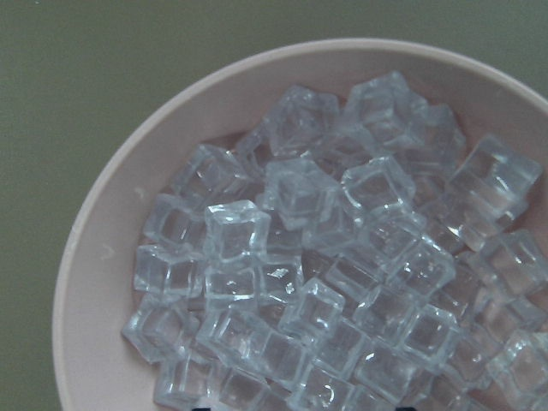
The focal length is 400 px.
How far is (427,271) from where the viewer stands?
0.178 metres

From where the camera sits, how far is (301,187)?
16.9 cm

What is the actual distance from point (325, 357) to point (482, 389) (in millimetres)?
71

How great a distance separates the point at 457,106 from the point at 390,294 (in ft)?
0.280

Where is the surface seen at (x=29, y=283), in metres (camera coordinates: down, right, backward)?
(0.046, -0.148, -0.240)

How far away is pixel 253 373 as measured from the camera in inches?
7.08

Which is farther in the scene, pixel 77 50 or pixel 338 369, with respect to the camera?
pixel 77 50

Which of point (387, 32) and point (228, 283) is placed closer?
point (228, 283)

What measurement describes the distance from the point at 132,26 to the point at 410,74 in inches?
6.50

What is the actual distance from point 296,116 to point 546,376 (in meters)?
0.144

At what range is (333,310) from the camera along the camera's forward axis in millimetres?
184

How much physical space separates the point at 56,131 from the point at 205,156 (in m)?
0.120

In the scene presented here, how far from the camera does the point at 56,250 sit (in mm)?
238

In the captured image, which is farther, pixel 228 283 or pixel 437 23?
pixel 437 23

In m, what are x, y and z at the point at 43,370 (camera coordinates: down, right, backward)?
(0.099, -0.141, -0.242)

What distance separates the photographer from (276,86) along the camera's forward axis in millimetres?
162

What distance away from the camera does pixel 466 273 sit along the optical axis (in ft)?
0.585

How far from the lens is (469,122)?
6.03 inches

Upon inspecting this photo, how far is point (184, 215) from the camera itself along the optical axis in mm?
175

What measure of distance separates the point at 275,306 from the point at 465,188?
9.6cm

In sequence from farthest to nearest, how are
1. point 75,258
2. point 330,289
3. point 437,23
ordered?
point 437,23 > point 330,289 > point 75,258

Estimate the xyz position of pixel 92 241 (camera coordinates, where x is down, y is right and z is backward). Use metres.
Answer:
(0.012, -0.068, -0.149)

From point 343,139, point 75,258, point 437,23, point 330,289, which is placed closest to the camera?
point 75,258
